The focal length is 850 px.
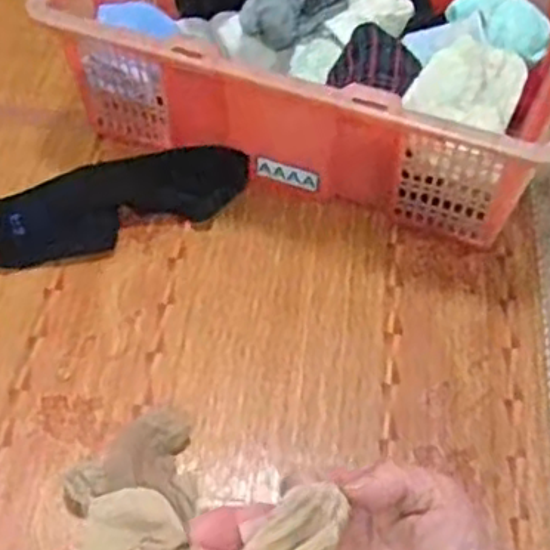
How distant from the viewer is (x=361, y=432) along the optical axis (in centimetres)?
67.5

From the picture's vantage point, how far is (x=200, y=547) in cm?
39.9

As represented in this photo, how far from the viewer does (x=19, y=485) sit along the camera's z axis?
0.638 meters

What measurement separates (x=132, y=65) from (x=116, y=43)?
0.040 metres

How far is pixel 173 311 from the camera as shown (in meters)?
0.731

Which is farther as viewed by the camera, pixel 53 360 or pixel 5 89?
pixel 5 89

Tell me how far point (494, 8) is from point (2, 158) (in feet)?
1.627

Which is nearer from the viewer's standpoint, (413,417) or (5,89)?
(413,417)

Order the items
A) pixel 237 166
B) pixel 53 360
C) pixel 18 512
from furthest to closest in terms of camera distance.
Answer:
pixel 237 166
pixel 53 360
pixel 18 512

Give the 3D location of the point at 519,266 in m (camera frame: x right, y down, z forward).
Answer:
(0.220, -0.007, 0.768)

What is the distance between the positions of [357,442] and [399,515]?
24.6 cm

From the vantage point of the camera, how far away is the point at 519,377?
27.74 inches

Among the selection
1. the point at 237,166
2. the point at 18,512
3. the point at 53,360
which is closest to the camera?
the point at 18,512

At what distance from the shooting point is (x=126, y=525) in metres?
0.602

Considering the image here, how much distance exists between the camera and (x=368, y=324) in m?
0.726

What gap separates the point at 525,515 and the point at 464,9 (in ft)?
1.594

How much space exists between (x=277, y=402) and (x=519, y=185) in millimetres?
263

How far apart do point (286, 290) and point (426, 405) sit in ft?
0.520

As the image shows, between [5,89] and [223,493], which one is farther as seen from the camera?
[5,89]

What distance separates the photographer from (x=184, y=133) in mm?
786

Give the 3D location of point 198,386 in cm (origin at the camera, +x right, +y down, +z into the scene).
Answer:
(-6.2, 9.1, 69.3)

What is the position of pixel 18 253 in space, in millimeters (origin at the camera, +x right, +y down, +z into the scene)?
(-228, -19, 755)

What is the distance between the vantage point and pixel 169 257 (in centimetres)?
75.9
